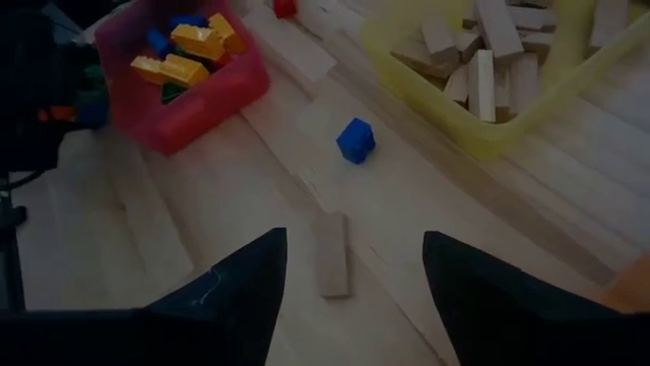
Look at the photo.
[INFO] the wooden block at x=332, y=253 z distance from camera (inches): 12
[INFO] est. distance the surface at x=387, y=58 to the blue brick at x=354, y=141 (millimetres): 85
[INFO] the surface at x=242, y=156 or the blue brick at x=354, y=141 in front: blue brick at x=354, y=141
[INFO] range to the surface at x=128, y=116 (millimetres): 399
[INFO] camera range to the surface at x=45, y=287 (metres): 0.38
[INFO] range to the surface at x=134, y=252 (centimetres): 37
